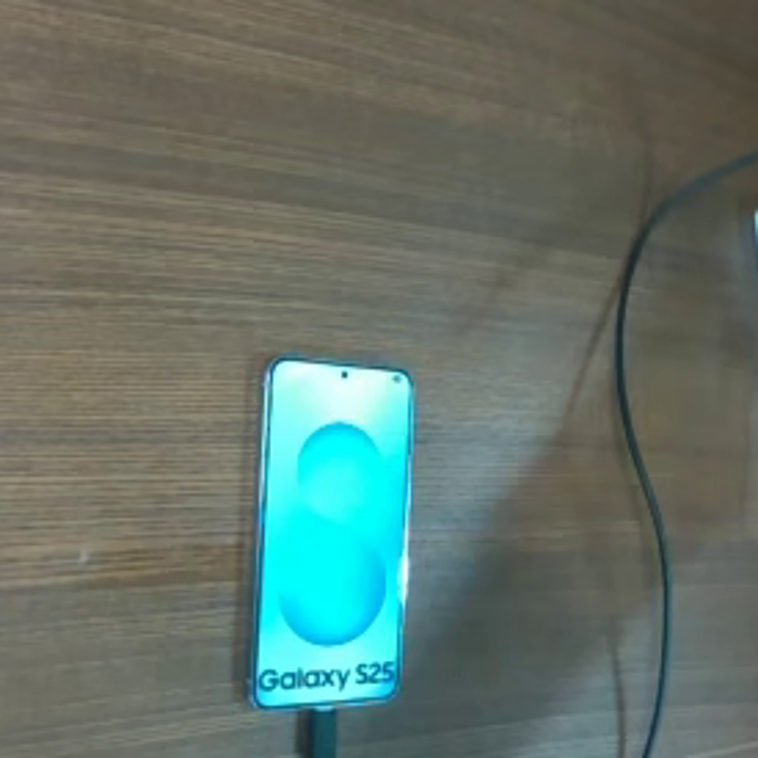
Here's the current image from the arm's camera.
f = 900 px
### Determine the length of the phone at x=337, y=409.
0.144 m

